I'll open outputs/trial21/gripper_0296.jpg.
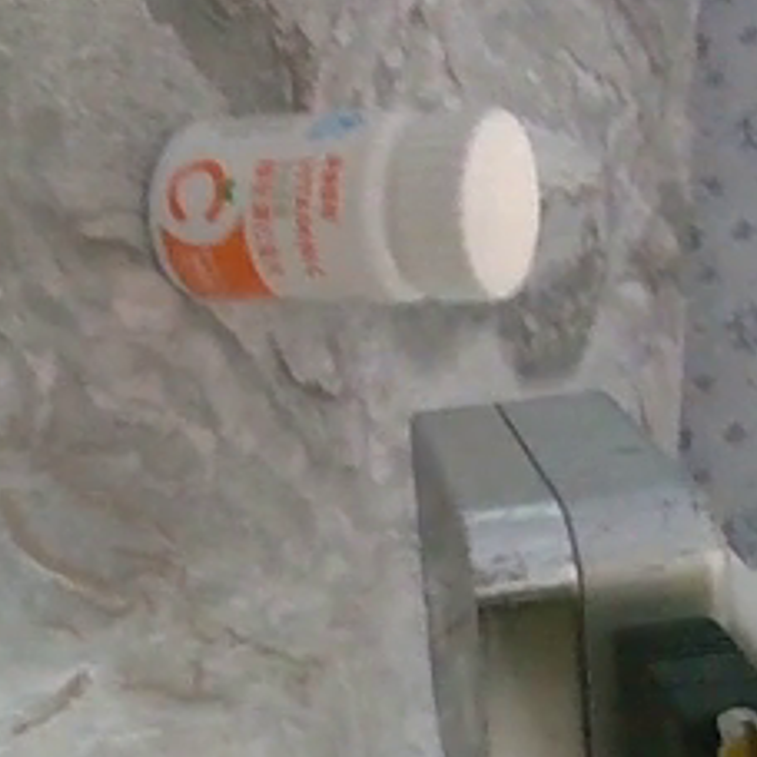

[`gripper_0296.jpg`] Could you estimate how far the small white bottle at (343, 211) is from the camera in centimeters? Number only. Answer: 27.7
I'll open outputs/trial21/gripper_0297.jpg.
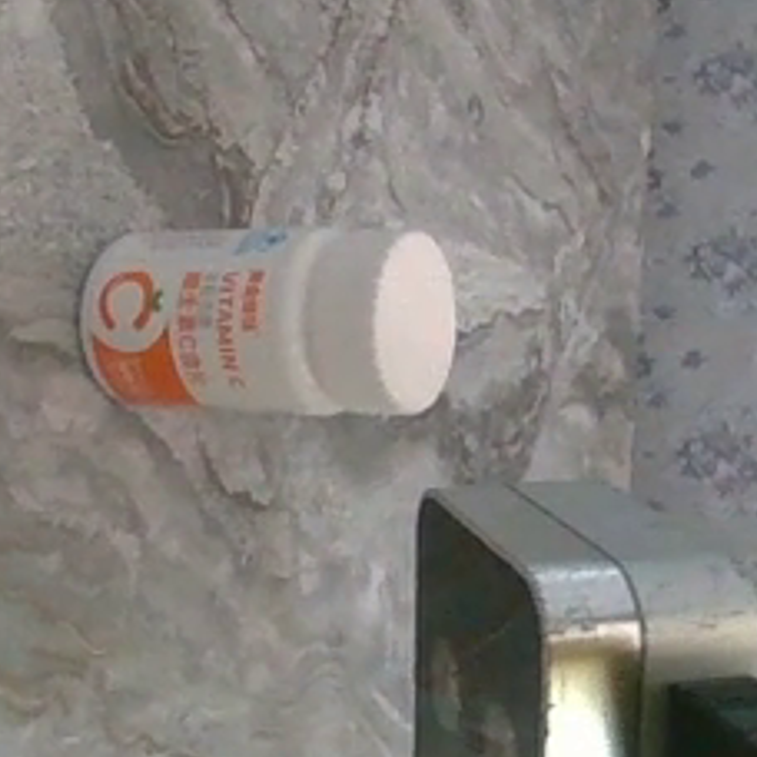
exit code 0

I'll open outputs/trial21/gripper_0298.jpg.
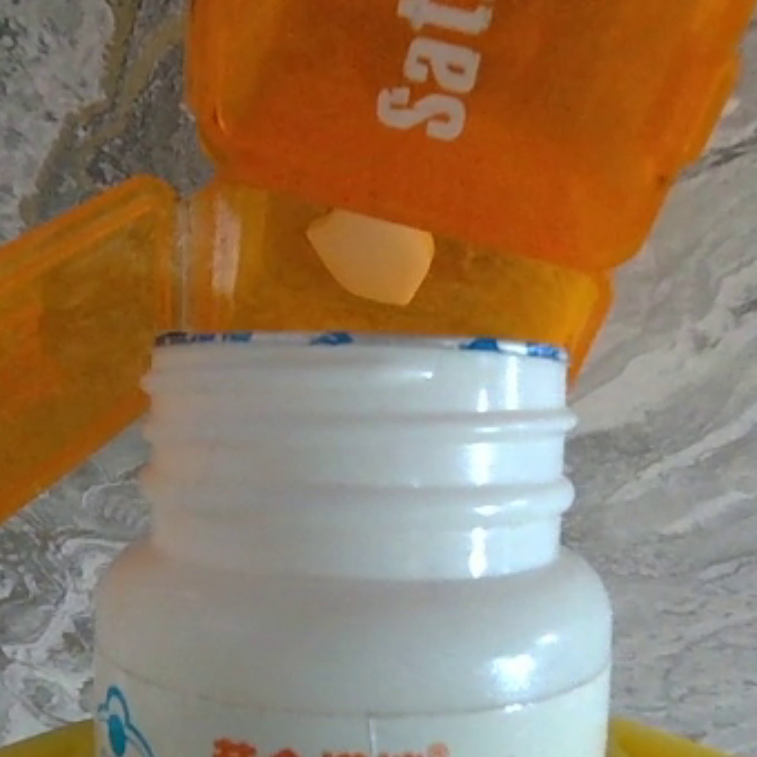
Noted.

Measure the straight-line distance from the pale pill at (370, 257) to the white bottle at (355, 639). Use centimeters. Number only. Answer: 3.4
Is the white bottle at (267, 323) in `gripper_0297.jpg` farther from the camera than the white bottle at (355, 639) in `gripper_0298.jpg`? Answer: Yes.
